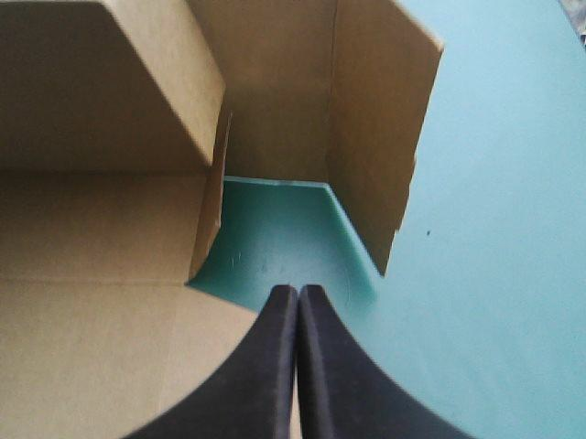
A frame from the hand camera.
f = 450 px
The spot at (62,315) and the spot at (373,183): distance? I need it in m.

It comes to 0.239 m.

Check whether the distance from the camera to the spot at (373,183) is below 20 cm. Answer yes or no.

no

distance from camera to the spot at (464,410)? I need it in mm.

Approximately 293 mm.

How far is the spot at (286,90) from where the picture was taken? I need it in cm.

Somewhere near 31.4 cm.

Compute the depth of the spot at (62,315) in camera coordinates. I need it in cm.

Roughly 32.7 cm from the viewpoint.

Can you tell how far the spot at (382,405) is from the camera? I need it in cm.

6.8 cm, roughly.

